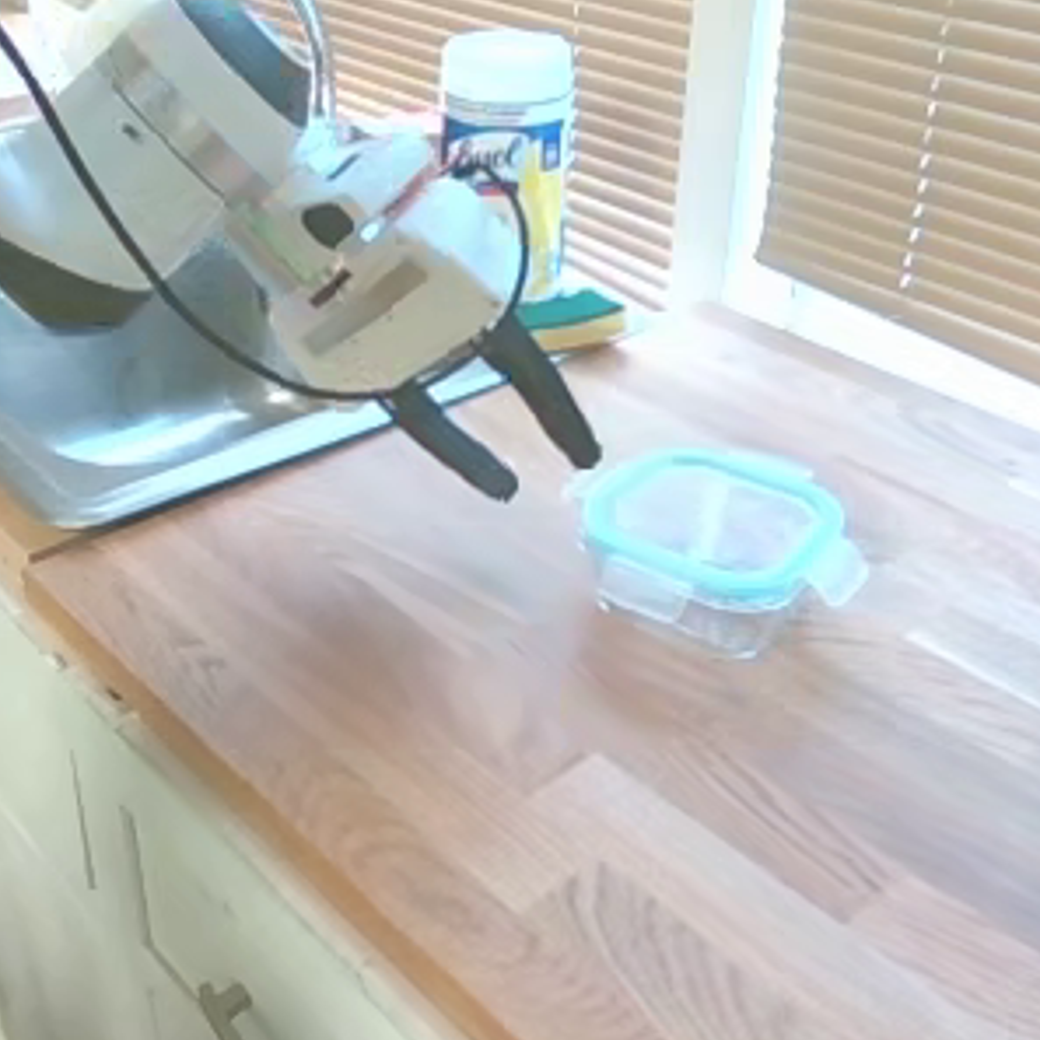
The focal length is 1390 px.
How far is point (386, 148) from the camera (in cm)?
70.4
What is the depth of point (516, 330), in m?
0.738
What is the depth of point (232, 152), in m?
0.636
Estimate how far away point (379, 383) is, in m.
0.807
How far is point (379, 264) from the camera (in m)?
0.725
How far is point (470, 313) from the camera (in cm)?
71.0
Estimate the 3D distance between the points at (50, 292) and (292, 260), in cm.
14.0
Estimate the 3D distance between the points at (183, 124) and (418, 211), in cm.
12.6
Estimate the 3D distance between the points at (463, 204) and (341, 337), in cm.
13.4
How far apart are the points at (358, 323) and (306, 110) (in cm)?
14.9
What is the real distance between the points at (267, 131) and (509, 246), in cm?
13.6
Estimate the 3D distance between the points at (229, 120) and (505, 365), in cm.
19.8
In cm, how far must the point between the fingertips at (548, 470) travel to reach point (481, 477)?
4.6
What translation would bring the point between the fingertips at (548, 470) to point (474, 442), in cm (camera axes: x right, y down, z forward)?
-4.2, -1.7, 2.8
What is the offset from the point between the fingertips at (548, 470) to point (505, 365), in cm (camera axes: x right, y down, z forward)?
-2.7, -5.6, -6.5
